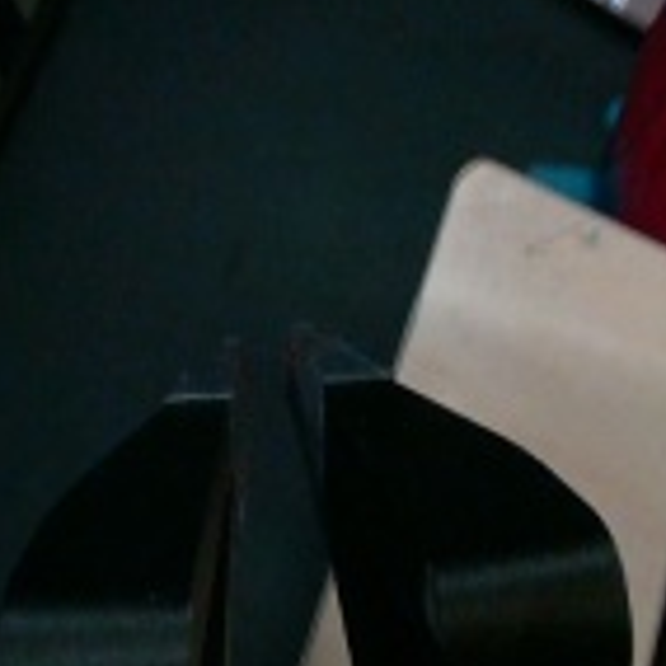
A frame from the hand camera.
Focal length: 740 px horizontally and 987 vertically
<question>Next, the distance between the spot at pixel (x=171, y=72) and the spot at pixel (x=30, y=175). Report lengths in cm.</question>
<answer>Roughly 8.3 cm.</answer>
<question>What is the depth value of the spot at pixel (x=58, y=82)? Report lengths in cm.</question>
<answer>It's roughly 36.9 cm from the lens.</answer>
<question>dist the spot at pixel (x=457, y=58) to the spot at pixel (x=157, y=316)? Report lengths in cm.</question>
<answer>It comes to 17.9 cm.</answer>
